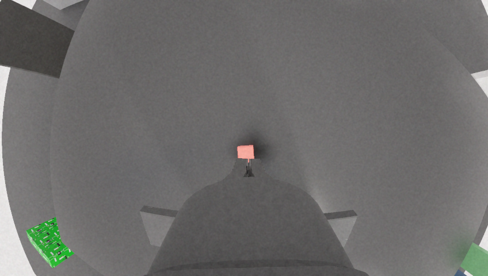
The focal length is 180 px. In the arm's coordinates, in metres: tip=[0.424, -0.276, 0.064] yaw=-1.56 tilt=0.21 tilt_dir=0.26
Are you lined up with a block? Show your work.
Block: at (246, 152)
Where the gripper would land: (250, 154)
Error right in the image ≈ -0.006 m
Error up in the image ≈ 0.003 m
Image right, in the arm's axes = (cos(yaw), sin(yaw)) = (cos(-1.56), sin(-1.56)) = (0.011, -1.000)
Image up, in the arm's axes = (-sin(yaw), cos(yaw)) = (1.000, 0.011)
Move = error right × image right + error up × image up = -0.006 × (0.011, -1.000) + 0.003 × (1.000, 0.011) = (0.003, 0.006) m
Goal = tip + move = (0.424, -0.276) + (0.003, 0.006) = (0.427, -0.270) m
Distance to move = √(0.003² + 0.006²) = 0.007 m
Lined up (within 0.02 m)? 0.007 < 0.02, so yes
